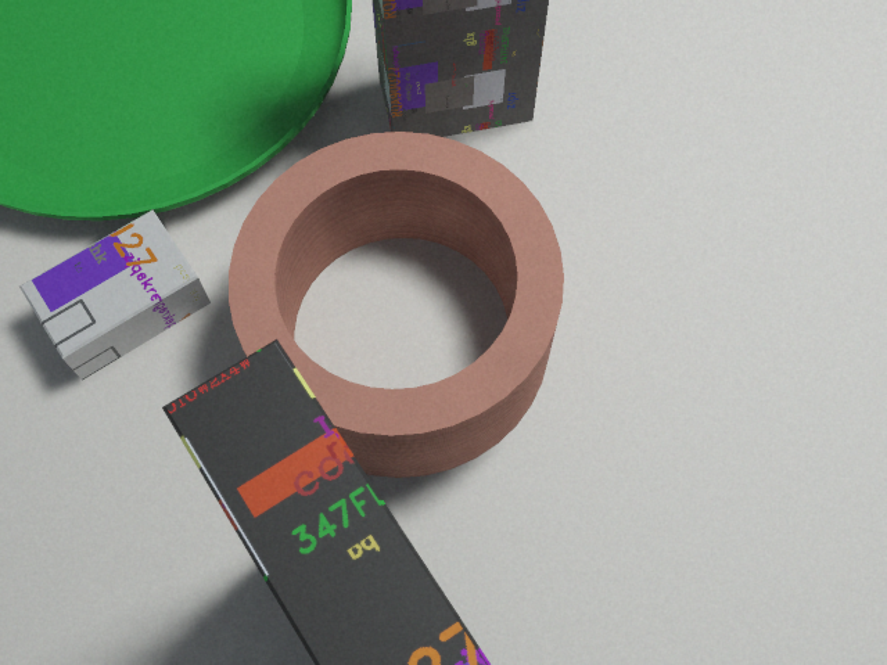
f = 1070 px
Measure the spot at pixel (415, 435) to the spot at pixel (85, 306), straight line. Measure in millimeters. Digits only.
125
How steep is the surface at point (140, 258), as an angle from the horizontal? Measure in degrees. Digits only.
0
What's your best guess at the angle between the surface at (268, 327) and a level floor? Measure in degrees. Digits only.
0
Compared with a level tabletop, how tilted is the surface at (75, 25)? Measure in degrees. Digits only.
0
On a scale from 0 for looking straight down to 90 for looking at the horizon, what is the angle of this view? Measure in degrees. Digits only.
23
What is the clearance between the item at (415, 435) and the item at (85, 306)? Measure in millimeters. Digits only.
17
